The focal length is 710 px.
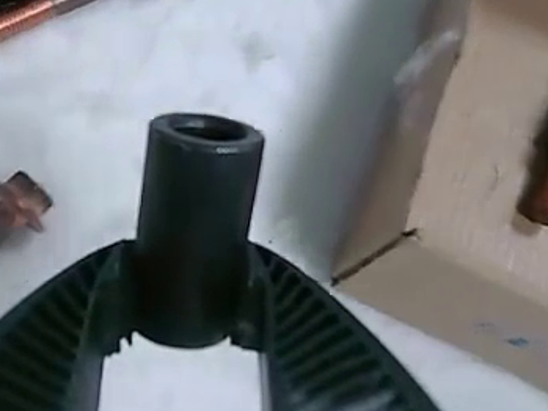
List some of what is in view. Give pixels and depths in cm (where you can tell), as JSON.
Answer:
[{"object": "black cylindrical sleeve", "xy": [201, 206], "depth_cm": 11.1}, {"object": "brown cardboard box", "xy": [440, 157]}]

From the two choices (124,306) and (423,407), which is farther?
(124,306)

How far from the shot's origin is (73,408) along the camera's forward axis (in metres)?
0.090

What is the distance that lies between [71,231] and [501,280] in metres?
0.116

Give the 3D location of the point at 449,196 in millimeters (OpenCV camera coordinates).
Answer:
(56, -3, 233)

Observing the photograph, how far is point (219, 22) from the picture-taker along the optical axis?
0.238 m

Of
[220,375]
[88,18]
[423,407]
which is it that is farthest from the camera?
[88,18]

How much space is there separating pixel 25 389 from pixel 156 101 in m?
0.144

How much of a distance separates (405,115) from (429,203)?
0.037 metres

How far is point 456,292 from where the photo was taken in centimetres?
18.4

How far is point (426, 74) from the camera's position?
7.80 inches

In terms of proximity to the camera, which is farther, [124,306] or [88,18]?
[88,18]

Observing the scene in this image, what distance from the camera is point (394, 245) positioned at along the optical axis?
0.577ft

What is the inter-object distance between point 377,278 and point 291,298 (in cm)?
8.4

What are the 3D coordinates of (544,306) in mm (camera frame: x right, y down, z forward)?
(63, 23, 174)

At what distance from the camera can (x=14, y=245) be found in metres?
0.197

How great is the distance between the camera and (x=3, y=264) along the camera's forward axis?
0.195 metres

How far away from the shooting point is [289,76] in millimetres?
237
